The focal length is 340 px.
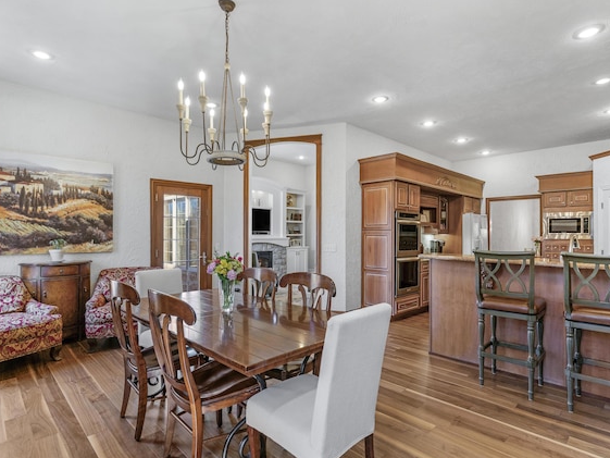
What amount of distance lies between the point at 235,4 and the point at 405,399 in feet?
10.8

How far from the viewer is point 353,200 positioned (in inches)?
207

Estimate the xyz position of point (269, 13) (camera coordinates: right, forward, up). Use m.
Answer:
(-0.28, 2.64, 1.66)

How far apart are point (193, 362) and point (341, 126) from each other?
12.6 feet

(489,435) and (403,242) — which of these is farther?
(403,242)

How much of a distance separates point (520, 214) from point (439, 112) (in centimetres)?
370

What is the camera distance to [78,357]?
361cm

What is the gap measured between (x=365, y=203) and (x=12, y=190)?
454 cm

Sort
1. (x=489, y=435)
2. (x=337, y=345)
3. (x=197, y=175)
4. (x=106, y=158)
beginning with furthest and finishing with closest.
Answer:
1. (x=197, y=175)
2. (x=106, y=158)
3. (x=489, y=435)
4. (x=337, y=345)

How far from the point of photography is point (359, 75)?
366cm

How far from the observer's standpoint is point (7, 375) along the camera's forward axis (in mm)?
3140

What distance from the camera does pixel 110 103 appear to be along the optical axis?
14.7 ft

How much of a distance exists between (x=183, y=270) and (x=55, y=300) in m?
1.75

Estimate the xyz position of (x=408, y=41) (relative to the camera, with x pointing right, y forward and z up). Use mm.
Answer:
(912, 3026, 1650)

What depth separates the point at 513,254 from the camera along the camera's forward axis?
277cm

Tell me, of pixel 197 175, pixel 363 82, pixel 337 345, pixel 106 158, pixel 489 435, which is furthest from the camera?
pixel 197 175

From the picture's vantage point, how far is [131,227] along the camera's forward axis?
4774 millimetres

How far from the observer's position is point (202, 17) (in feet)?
8.78

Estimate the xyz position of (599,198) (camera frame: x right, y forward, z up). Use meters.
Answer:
(4.70, 5.49, 0.48)

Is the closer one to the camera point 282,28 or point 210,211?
point 282,28

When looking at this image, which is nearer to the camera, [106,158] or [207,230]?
[106,158]

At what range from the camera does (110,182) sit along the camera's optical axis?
4540 mm

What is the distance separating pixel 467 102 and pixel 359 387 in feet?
13.7
